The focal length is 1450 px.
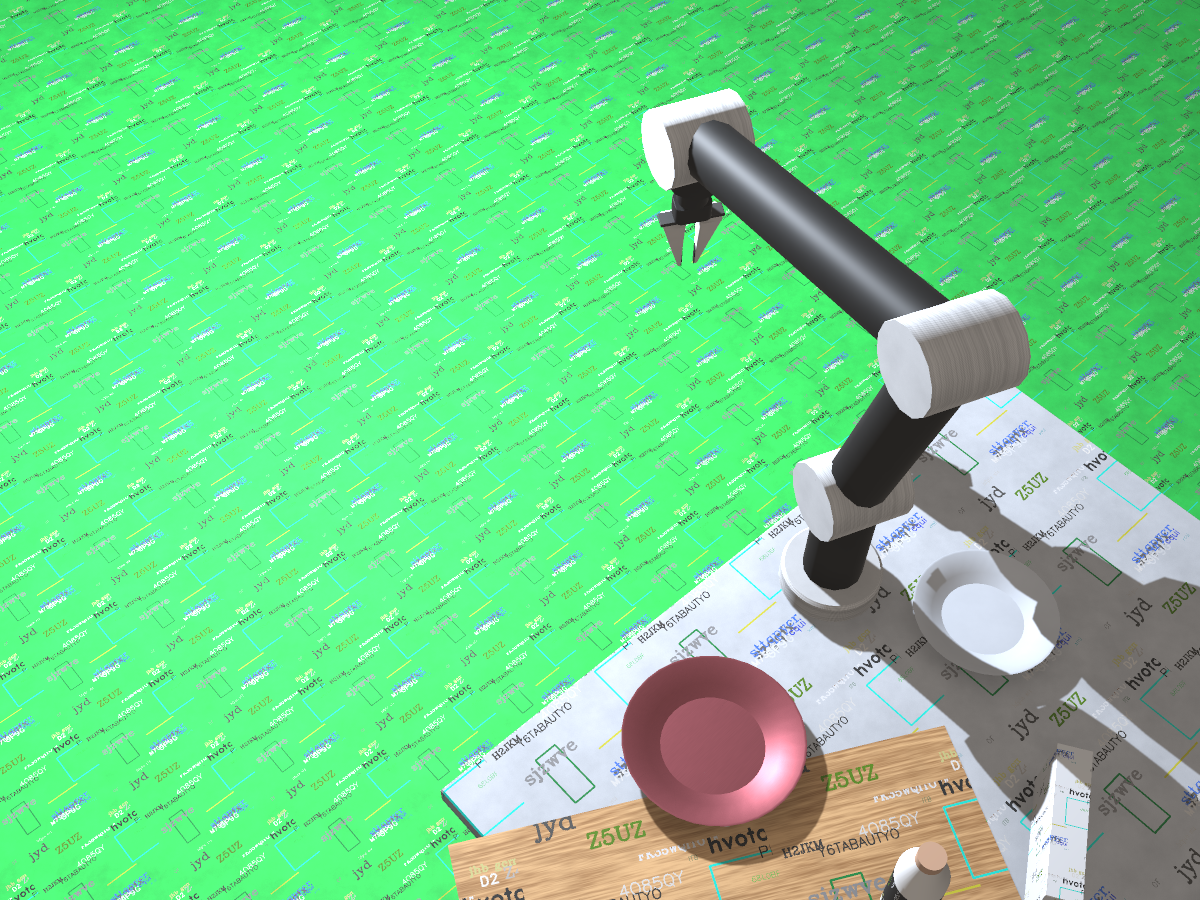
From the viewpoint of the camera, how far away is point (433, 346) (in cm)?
318.1

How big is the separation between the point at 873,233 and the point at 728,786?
6.684ft

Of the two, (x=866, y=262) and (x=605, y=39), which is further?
(x=605, y=39)

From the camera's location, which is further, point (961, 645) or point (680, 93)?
point (680, 93)

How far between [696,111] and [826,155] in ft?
6.451

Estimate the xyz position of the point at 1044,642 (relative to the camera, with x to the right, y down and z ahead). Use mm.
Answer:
(540, 234, 1759)

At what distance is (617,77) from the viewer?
374.6 centimetres

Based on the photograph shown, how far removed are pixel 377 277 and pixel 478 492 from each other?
65.3 cm

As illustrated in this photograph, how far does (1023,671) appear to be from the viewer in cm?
172.9

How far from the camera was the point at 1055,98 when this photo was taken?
372.3 centimetres

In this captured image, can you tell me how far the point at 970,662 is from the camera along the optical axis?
1.743m

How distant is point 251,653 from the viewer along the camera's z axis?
2714 millimetres

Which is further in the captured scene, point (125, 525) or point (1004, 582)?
point (125, 525)

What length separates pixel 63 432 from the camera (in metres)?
3.021

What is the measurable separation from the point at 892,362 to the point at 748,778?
55.7 cm

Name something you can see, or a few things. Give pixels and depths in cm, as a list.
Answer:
- bottle (919,874): 146.4 cm

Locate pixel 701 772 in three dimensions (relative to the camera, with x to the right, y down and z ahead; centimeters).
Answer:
(11.7, 37.1, 166.4)

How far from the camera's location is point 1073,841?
1.523 m
